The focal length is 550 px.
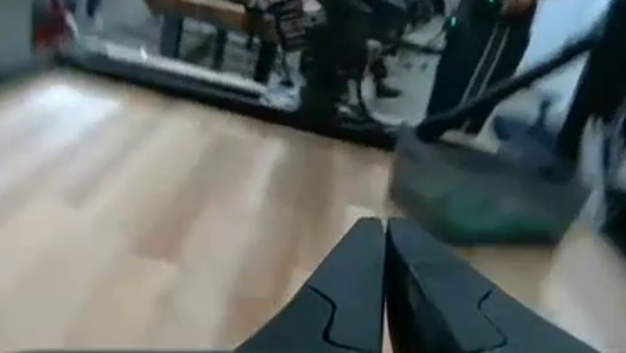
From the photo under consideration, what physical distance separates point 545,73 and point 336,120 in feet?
0.96

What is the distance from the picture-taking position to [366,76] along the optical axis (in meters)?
0.76

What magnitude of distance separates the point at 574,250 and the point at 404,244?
0.59 metres

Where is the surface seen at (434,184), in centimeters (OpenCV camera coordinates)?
(12.2, 0.8, 54.5)

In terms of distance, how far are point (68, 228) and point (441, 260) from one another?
0.39 metres

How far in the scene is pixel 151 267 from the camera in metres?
0.40

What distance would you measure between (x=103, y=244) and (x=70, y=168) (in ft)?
0.41

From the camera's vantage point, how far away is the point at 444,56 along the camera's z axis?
1.96m

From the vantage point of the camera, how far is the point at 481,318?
66 mm

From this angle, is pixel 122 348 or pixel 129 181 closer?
pixel 122 348

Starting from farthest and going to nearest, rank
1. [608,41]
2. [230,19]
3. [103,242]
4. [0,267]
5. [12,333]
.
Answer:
[230,19] → [608,41] → [103,242] → [0,267] → [12,333]

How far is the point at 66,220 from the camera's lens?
428 millimetres

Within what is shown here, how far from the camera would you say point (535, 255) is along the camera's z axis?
0.57m

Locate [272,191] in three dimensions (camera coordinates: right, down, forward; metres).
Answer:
(-0.040, 0.015, 0.558)

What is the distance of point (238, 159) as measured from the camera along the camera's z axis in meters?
0.61

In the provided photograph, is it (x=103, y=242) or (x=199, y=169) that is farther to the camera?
(x=199, y=169)

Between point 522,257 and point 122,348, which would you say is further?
point 522,257

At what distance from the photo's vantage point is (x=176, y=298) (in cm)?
37.5

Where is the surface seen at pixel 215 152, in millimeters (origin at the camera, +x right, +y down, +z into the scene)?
(-108, -27, 614)

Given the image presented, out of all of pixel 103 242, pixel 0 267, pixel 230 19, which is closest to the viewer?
pixel 0 267

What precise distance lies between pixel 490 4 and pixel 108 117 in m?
1.60

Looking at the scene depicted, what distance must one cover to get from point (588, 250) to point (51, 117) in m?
0.61

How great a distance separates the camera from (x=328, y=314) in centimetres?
6.7
